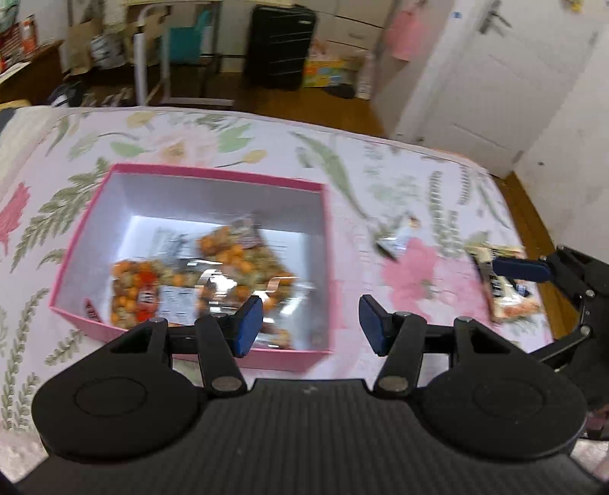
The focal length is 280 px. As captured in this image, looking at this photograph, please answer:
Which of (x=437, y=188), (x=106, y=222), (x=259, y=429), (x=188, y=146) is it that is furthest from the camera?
(x=437, y=188)

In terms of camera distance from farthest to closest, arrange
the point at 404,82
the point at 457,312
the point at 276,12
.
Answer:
the point at 404,82 > the point at 276,12 > the point at 457,312

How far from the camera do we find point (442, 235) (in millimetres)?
498

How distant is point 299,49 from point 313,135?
3.708 ft

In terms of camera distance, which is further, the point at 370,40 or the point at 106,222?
the point at 370,40

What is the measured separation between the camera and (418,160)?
633mm

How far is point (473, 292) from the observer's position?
43.6 cm

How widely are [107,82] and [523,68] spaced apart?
233.5 cm

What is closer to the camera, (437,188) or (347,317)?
(347,317)

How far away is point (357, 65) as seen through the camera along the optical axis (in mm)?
1649

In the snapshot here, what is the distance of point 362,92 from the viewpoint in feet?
5.672

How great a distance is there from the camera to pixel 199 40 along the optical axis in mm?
1195

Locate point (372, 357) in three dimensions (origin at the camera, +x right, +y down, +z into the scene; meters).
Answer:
(0.085, 0.159, 0.340)

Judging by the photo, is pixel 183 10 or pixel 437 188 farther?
pixel 183 10

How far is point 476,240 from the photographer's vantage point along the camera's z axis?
513 millimetres

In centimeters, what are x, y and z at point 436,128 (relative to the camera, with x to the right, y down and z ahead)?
(73.3, -60.0, 141.4)

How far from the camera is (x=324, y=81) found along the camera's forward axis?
5.478 feet

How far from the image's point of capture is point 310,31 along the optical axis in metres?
1.268

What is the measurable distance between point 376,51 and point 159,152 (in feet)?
5.562

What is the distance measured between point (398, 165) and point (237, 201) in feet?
1.271

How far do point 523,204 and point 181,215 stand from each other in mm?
1993

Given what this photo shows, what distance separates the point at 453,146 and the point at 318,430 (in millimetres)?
1798

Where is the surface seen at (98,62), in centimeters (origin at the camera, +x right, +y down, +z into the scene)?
(-117.5, -97.3, 105.0)
